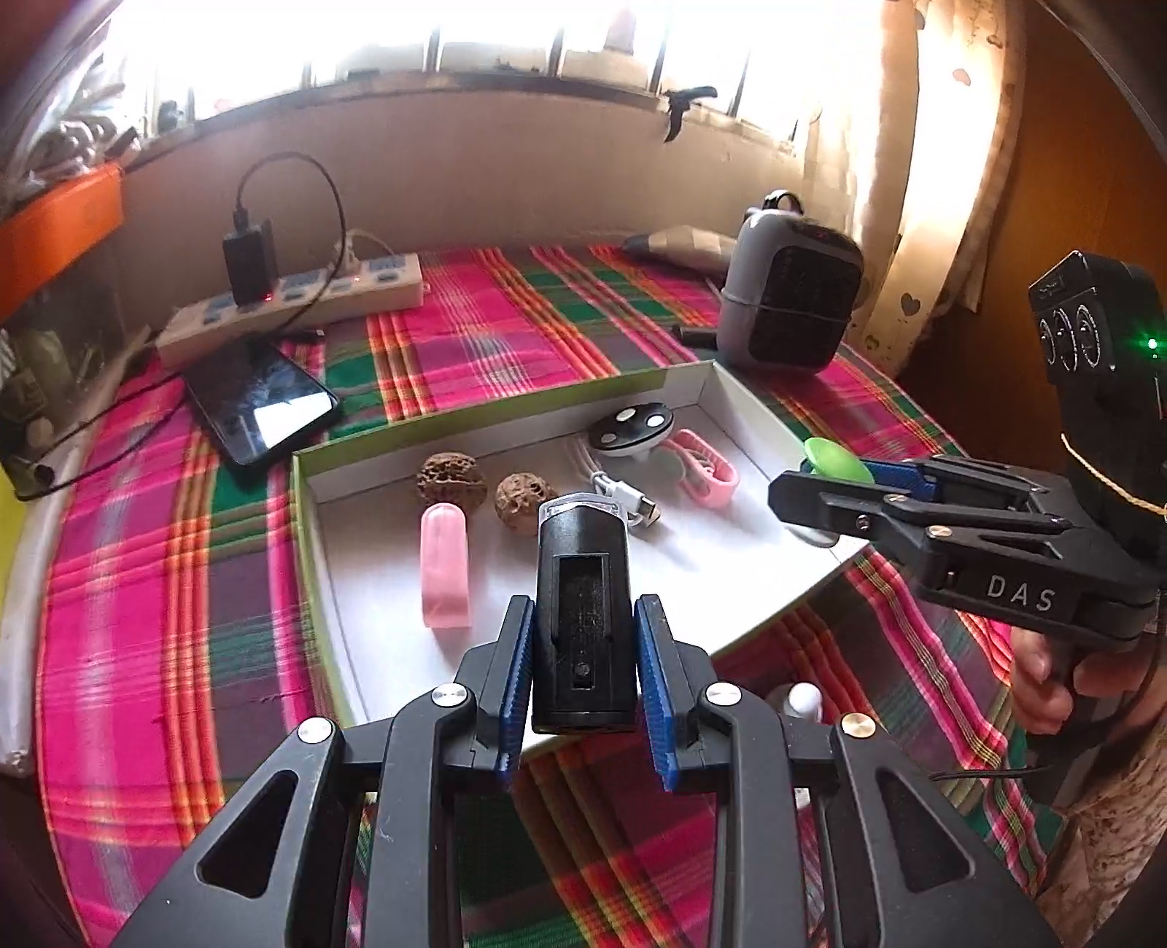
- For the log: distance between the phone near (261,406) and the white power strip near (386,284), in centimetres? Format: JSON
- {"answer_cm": 15.3}
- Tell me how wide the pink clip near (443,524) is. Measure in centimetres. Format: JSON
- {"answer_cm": 1.8}
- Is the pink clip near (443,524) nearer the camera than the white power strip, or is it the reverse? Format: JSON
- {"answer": "pink clip"}
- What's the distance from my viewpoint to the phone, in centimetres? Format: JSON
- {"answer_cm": 22.1}
